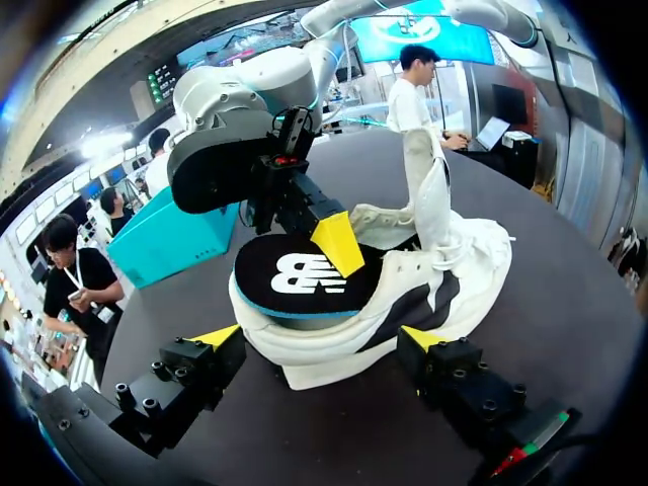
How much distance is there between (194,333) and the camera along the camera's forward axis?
250 mm

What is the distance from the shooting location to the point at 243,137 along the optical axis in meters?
0.133

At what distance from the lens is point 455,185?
0.363 m

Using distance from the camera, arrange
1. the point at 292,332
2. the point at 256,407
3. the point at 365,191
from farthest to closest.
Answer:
1. the point at 365,191
2. the point at 256,407
3. the point at 292,332

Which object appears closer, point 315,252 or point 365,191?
point 315,252

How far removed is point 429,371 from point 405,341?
0.086 ft

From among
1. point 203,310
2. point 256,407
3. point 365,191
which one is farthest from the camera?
point 365,191

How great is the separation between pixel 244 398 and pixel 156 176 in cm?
144.9

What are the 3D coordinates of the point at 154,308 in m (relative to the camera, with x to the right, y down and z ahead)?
(-0.333, 0.120, 0.318)

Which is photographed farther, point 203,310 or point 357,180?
point 357,180

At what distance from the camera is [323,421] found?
0.141 metres

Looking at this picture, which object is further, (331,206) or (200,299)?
(200,299)

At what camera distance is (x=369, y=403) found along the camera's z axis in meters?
0.145

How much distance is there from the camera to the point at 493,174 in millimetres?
362

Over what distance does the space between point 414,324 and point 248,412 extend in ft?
0.583

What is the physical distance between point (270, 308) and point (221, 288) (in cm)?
24.8

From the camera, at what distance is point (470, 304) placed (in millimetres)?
150

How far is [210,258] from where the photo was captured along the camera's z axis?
387 millimetres

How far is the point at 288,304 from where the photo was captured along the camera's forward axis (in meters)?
0.112

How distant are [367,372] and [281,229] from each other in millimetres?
296

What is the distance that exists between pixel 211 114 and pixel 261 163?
3.91 inches

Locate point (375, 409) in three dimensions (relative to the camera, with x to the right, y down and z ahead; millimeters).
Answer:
(45, 137, 140)

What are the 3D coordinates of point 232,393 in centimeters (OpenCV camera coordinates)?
(-9.6, 15.6, 17.6)
